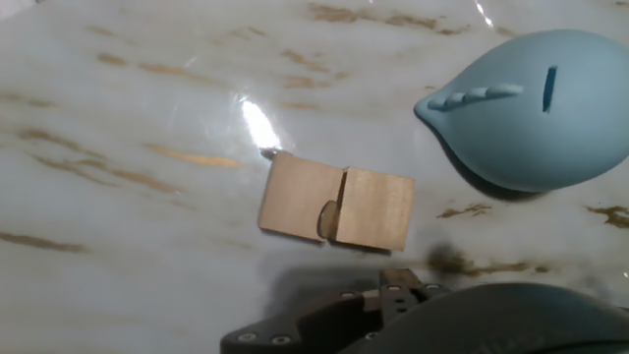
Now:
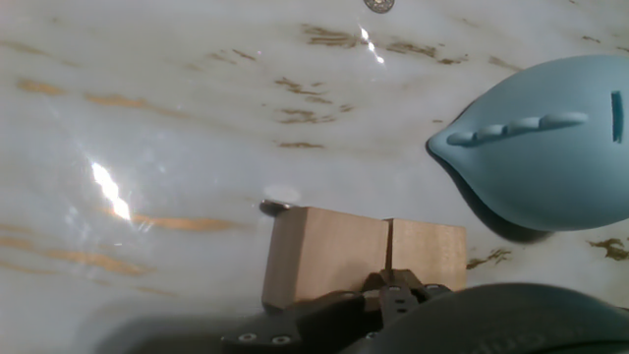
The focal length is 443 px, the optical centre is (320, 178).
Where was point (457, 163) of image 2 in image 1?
[437, 126]
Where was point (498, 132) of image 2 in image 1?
[460, 99]
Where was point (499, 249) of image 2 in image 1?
[479, 203]
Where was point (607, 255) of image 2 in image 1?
[608, 221]
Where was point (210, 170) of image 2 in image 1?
[225, 122]
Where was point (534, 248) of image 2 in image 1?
[518, 206]
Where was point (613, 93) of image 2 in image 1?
[551, 68]
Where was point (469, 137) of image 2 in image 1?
[442, 103]
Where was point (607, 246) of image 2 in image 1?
[610, 213]
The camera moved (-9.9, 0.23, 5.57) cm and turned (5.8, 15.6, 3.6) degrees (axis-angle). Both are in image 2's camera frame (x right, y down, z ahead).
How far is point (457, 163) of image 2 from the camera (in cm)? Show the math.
In image 1: (437, 126)
Lens distortion: small
Without the rotation = (437, 126) rotated by (-5.8, -15.6, -3.6) degrees = (311, 169)
Disparity in x = 311 - 457 = -146 px
Pixels from centre = 311 - 320 = -9 px
Depth = (focal length · move right - pixels from centre · move ahead) / disparity = (443 · (-9.9) - (-9) · 5.57) / (-146) = (-4385.7 - (-50.13)) / (-146) = -4335.57 / (-146) = 29.7 cm
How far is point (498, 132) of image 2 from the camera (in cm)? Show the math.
In image 1: (460, 99)
Lens distortion: small
Without the rotation = (460, 99) rotated by (-5.8, -15.6, -3.6) degrees = (331, 143)
Disparity in x = 331 - 498 = -167 px
Pixels from centre = 331 - 320 = 11 px
Depth = (focal length · move right - pixels from centre · move ahead) / disparity = (443 · (-9.9) - 11 · 5.57) / (-167) = (-4385.7 - 61.27) / (-167) = -4446.97 / (-167) = 26.6 cm
